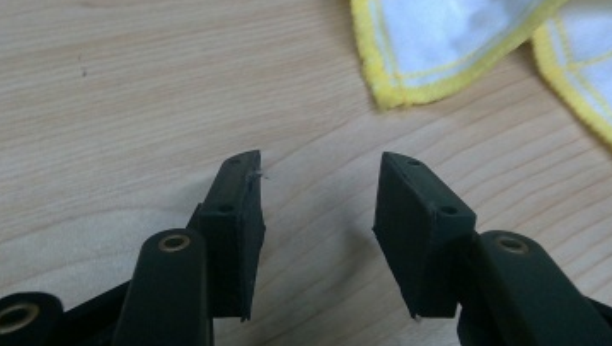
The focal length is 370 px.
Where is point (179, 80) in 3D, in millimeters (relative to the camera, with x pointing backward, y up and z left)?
(-137, 35, 48)

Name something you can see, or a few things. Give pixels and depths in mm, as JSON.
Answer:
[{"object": "cloth", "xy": [454, 26], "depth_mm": 149}]

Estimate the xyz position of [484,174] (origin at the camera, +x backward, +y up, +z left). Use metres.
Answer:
(-0.130, -0.001, -0.061)

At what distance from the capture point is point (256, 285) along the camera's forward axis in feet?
0.343

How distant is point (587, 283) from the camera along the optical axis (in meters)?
0.115

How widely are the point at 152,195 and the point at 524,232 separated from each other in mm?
118

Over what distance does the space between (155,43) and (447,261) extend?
0.434 ft

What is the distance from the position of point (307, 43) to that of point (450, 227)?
0.106 meters

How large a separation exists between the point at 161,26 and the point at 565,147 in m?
0.163

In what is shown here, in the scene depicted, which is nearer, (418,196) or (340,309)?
(418,196)

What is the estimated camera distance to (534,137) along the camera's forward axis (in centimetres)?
14.0

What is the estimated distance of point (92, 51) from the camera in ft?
0.458

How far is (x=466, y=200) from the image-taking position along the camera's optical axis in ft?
0.408

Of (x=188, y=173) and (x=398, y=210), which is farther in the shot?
(x=188, y=173)

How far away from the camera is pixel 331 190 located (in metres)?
0.121

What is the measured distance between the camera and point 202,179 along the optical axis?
118mm

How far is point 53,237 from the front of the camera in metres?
0.105
